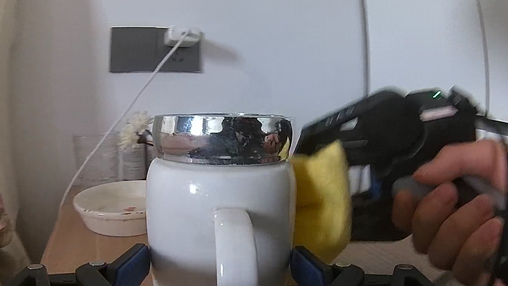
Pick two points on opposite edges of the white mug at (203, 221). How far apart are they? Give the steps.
True span ≈ 6.7 cm
Edge pixels: (147, 221), (293, 221)
Apparent span = 293 - 147 = 146 px
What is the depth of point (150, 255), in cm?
13.2
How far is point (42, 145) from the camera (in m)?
0.66
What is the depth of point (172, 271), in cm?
11.9
